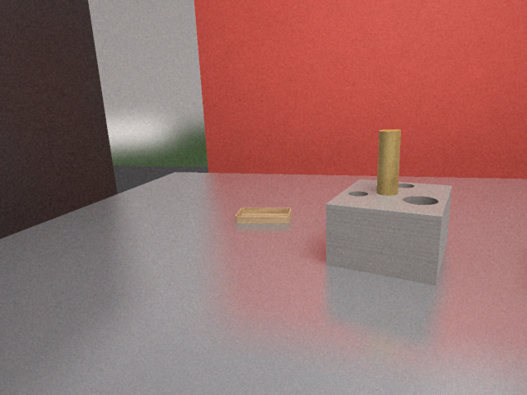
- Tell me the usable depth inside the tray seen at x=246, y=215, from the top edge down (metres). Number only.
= 0.008
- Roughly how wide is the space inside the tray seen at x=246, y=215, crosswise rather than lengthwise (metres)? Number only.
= 0.039
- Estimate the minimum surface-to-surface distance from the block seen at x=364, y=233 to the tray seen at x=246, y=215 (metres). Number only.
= 0.090
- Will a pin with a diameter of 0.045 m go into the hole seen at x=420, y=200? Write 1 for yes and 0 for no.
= 0
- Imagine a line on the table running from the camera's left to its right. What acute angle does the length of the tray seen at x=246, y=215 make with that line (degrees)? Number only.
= 10
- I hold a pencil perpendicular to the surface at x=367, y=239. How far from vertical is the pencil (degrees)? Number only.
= 90
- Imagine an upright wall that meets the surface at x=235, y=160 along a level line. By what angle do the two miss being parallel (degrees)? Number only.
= 0
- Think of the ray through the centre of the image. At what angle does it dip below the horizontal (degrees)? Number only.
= 15
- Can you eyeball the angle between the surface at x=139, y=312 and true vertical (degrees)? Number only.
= 90
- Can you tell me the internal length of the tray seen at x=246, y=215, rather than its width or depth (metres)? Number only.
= 0.070
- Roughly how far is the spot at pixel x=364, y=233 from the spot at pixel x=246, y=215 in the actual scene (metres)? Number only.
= 0.226
